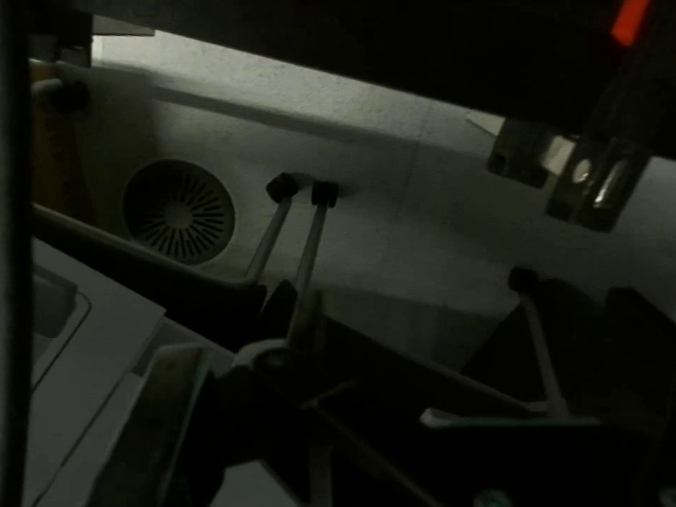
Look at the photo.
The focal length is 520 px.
point column 368, row 113 depth value (cm)	97.0
point column 437, row 329 rearward offset from point column 97, row 335 (cm)	66.5
point column 117, row 98 vs point column 80, row 355 nearer camera	point column 80, row 355
camera-to-point column 391, row 333 distance (cm)	116.0
point column 417, row 229 depth value (cm)	105.4
point column 391, row 333 distance from point column 80, row 355 (cm)	78.9
